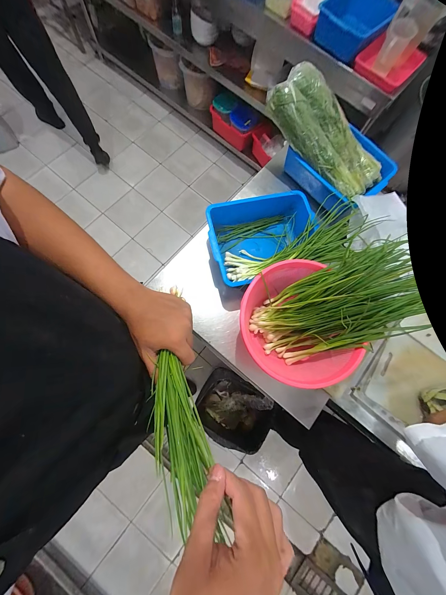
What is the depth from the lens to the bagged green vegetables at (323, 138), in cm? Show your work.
Edge pixels: (288, 75), (364, 194)
Real span across the line of sight ≈ 42.4 cm
Span in the image = √((364 - 288)² + (194 - 75)²) = 141 px
Focal length ≈ 220 px
Distance from the camera = focal length × real span / span in the image = 220 × 42.4 / 141 = 66.2 cm
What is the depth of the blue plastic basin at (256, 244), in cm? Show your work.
Edge pixels: (208, 238), (313, 219)
Real span across the line of sight ≈ 31.4 cm
Span in the image = √((313 - 208)² + (238 - 219)²) = 107 px
Distance from the camera = focal length × real span / span in the image = 220 × 31.4 / 107 = 64.6 cm
